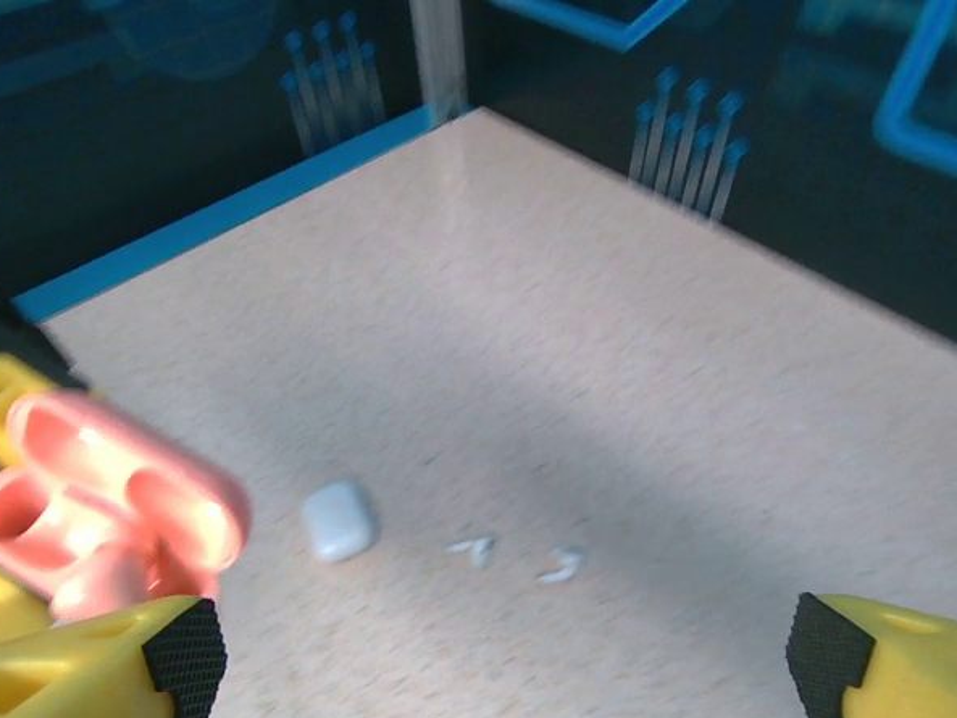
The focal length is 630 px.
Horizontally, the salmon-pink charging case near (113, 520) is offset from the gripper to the left.
